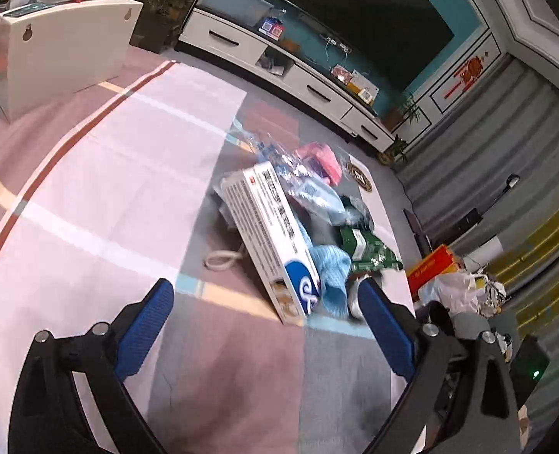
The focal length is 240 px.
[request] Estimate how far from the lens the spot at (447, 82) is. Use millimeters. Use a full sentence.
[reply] The depth of the spot at (447, 82) is 1647mm.
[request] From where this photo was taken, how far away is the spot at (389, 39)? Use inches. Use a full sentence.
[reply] The camera is separated from the spot at (389, 39) by 54.2in.
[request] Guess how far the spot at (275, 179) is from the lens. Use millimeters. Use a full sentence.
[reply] The camera sees the spot at (275, 179) at a depth of 194mm.
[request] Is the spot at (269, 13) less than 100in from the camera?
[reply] yep
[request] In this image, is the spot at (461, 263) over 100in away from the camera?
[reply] nope
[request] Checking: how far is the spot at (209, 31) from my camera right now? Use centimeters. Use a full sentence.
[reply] The spot at (209, 31) sits 114.9cm from the camera.
